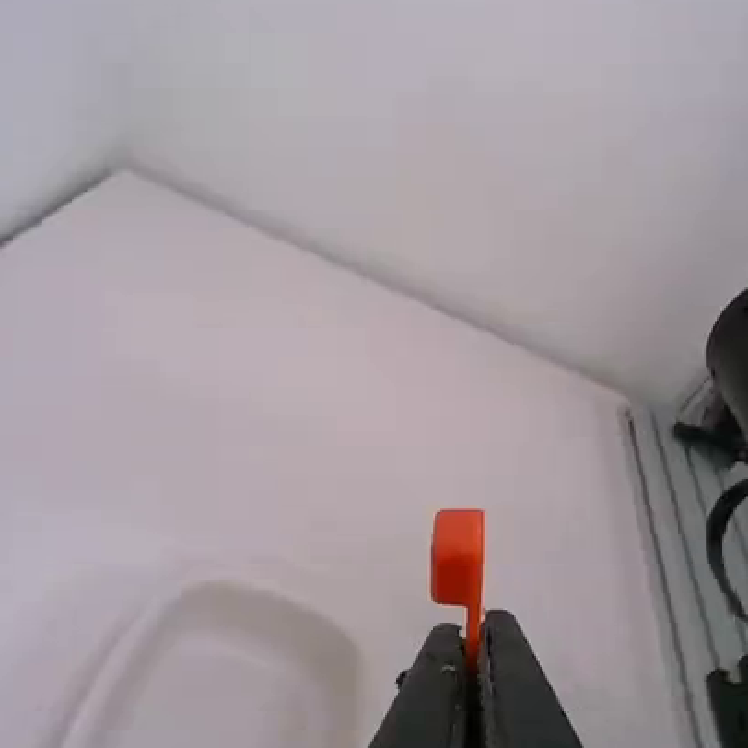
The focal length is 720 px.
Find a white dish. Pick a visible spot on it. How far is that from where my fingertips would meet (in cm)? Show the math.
Where the fingertips would meet: pixel (474, 654), depth ≈ 9.5 cm
White dish: pixel (216, 723), depth ≈ 41.1 cm
Ahead = object depth − fingertip depth = 41.1 − 9.5 = 31.6 cm
Right of the fingertips ≈ -14.7 cm
Down from the fingertips ≈ 15.5 cm
Distance = √(ahead² + right² + down²) = √(31.6² + (-14.7)² + 15.5²) = 38.1 cm
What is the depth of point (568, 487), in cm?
74.9
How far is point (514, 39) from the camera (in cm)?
74.1
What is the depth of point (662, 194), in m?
0.817
